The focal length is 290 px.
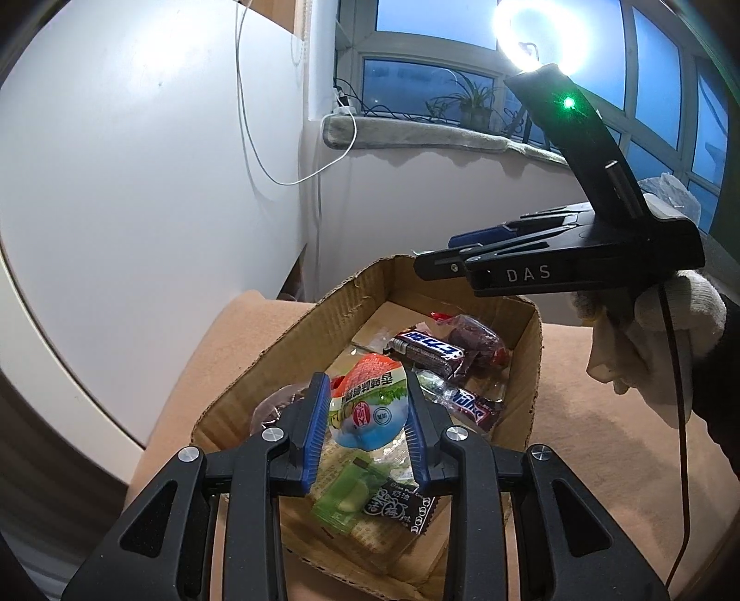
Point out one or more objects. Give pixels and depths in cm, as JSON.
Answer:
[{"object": "cardboard box", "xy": [527, 370], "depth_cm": 19.8}, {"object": "jelly cup", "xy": [367, 407], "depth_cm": 10.5}]

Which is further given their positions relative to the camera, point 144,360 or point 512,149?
point 512,149

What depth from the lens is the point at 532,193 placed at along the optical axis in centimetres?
57.8

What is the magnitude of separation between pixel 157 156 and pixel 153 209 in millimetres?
46

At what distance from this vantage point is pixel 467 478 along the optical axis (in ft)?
0.20

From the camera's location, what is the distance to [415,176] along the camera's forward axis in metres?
0.60

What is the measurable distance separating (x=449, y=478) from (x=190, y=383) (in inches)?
10.21

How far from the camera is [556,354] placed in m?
0.27

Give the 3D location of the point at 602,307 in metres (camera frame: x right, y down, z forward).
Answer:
(0.122, -0.001, 0.109)

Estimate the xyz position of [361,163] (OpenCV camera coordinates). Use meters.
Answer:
(-0.008, -0.332, 0.592)

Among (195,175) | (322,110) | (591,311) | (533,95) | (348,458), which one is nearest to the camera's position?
(533,95)

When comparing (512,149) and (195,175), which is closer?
(195,175)

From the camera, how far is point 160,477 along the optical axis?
52 millimetres

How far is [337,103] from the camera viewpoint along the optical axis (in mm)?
732

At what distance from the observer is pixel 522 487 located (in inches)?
2.40

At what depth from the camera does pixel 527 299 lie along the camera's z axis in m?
0.24

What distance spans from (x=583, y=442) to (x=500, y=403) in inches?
4.10

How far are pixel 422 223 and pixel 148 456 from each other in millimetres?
683
